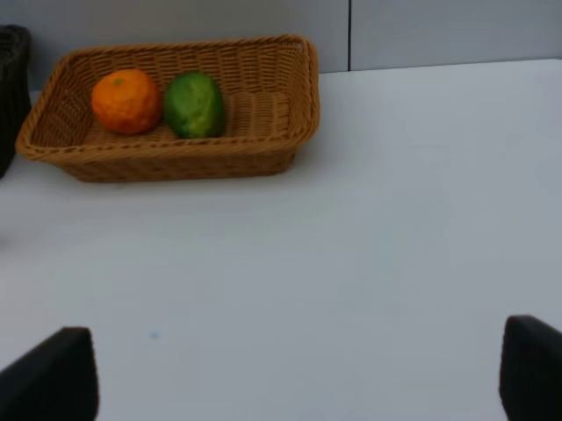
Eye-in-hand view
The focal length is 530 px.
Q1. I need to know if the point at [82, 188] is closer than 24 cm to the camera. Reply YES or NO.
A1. NO

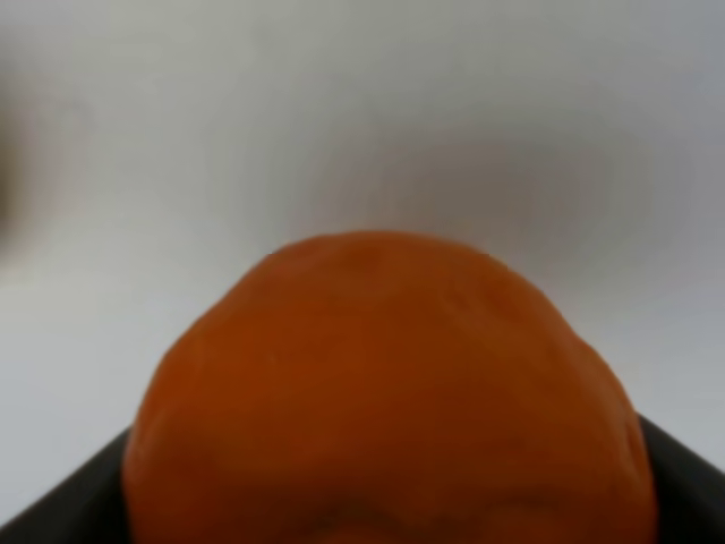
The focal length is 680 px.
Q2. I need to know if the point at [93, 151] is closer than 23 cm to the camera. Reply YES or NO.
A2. YES

